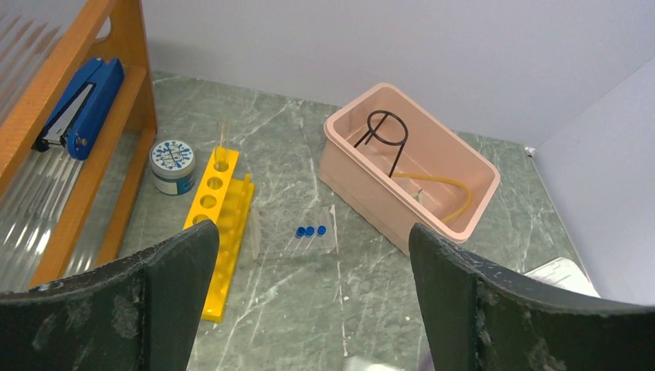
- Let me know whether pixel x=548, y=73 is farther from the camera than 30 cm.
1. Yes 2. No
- 1
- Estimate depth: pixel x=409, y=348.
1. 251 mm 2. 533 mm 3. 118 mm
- 2
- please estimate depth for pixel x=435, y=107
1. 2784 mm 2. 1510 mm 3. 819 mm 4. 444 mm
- 3
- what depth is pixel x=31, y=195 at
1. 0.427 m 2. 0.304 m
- 1
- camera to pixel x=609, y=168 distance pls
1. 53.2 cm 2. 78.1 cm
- 2
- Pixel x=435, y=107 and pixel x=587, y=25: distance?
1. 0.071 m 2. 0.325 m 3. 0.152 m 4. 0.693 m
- 2
